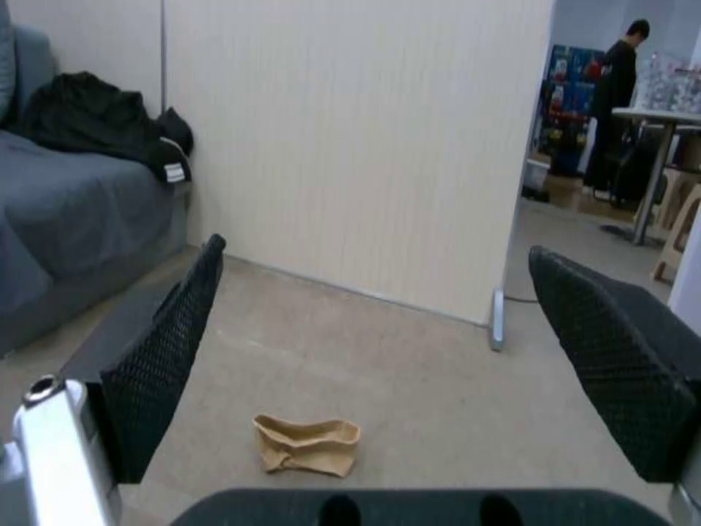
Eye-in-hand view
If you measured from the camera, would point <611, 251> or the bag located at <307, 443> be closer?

the bag located at <307, 443>

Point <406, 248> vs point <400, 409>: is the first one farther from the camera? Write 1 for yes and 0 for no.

1

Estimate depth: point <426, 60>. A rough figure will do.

approximately 1.2 m

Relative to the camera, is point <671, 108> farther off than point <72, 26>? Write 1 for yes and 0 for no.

1

